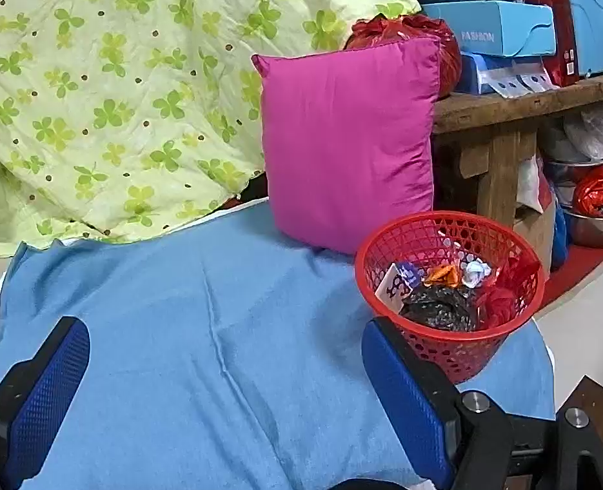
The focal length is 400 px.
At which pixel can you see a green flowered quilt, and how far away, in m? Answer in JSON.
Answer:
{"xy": [133, 42], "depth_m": 1.039}

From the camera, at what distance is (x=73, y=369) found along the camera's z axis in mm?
100

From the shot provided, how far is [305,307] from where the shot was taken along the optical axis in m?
0.637

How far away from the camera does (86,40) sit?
38.68 inches

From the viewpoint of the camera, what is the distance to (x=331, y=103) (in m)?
0.610

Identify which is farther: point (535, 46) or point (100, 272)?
point (100, 272)

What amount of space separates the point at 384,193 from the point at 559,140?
0.997m

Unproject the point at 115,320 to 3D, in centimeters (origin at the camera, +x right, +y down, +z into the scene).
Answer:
(-34.4, 14.9, 67.5)

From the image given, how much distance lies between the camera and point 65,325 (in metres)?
0.101

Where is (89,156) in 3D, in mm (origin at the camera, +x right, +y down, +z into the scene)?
(-641, -267, 1064)

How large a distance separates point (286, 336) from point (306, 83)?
16.54 inches

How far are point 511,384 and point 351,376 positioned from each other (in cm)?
22.6

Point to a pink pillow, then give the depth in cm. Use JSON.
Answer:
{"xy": [345, 146], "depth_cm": 61.1}

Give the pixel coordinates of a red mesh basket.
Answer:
(491, 352)

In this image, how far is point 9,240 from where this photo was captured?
1049 millimetres

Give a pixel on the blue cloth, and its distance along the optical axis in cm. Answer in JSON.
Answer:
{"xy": [197, 352], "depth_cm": 57.6}

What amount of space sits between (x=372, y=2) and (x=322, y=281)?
0.591 m

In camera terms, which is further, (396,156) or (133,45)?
(133,45)

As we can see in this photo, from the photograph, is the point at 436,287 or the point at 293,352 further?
the point at 293,352

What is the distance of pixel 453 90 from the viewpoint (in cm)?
75.1

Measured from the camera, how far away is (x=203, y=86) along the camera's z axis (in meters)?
1.093
